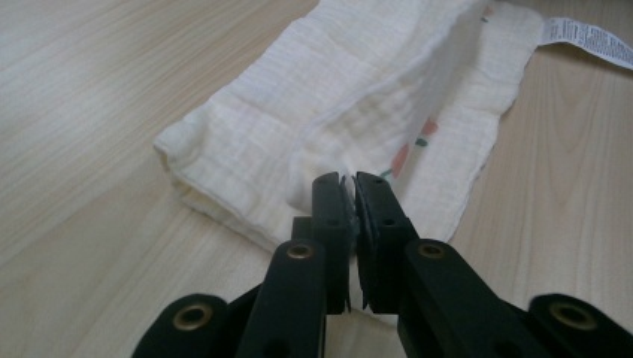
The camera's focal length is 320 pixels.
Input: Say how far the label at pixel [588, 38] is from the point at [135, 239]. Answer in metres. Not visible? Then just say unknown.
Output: 0.325 m
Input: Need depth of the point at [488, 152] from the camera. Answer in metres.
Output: 0.170 m
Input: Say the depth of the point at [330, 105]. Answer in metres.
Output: 0.172 m
